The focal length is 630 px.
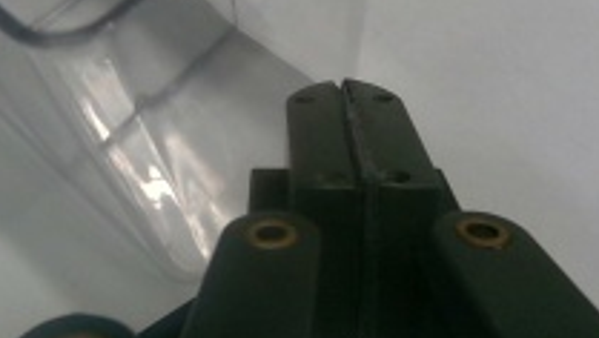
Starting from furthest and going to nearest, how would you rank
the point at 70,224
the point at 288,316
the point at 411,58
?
the point at 411,58, the point at 70,224, the point at 288,316

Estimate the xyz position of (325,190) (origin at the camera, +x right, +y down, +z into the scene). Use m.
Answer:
(0.003, 0.003, 0.079)

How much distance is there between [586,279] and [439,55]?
64 mm

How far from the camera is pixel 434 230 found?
2.90 inches

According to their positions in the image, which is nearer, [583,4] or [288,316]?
[288,316]

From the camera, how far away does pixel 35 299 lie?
0.135 m

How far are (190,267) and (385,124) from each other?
2.13 inches

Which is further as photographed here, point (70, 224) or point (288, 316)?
point (70, 224)

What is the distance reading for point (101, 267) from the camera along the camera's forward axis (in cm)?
13.8

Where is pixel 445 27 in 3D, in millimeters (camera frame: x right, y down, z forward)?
(40, -39, 168)

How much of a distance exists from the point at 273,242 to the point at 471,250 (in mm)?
22

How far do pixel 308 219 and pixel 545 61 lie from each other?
0.111m

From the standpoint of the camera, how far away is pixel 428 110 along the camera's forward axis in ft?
0.512

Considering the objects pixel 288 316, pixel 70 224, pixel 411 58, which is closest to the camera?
pixel 288 316

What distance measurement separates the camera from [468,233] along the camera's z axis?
0.074 meters

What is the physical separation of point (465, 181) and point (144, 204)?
0.073 metres

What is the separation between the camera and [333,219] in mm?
79

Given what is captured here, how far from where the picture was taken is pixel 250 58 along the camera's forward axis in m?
0.163

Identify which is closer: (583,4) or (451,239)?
(451,239)

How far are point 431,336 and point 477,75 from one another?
100 mm

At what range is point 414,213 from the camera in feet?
0.259

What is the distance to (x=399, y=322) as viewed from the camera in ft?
0.264

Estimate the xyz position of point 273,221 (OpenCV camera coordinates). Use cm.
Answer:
(-0.3, 0.6, 7.4)
